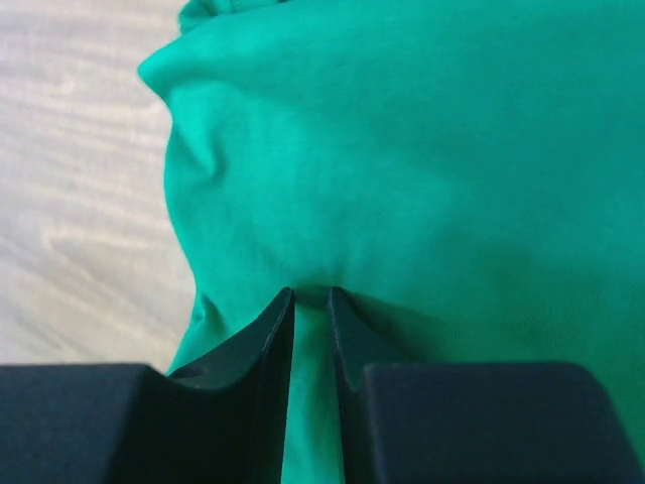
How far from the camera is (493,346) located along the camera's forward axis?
12.6 centimetres

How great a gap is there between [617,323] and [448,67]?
8.9cm

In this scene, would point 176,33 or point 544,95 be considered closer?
point 544,95

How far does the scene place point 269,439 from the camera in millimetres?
84

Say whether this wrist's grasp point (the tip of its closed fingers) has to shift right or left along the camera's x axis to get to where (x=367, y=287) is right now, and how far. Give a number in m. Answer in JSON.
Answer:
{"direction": "right", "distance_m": 0.020}

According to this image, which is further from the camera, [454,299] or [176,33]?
[176,33]

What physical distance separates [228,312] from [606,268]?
0.133 meters

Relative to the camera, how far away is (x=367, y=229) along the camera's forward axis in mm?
134

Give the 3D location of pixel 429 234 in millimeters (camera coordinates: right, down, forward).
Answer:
(33, -3, 126)

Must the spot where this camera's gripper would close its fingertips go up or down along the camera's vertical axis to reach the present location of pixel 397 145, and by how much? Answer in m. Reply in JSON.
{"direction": "up", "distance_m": 0.051}

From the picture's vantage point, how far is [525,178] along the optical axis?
116 millimetres

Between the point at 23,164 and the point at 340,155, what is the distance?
226mm

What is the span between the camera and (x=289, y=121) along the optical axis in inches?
5.58

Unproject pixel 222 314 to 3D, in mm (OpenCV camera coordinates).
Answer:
(-43, 29, 168)

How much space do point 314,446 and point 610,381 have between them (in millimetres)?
99

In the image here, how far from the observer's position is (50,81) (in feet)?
0.729

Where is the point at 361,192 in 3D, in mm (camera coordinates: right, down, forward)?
(12, -18, 133)

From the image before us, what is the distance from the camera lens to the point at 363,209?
134 mm

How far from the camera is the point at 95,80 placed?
20.6 cm

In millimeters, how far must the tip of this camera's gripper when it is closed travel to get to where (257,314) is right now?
26

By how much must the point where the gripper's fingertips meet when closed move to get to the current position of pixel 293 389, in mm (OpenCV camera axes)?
(-6, 36, 2)

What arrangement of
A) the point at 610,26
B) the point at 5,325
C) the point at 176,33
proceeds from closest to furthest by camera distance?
the point at 610,26 → the point at 176,33 → the point at 5,325

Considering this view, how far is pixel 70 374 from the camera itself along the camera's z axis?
0.112 ft

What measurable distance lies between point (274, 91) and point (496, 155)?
7.9 cm

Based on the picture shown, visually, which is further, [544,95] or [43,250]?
[43,250]

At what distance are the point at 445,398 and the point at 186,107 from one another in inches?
6.21

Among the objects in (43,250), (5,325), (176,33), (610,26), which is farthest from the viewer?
(5,325)
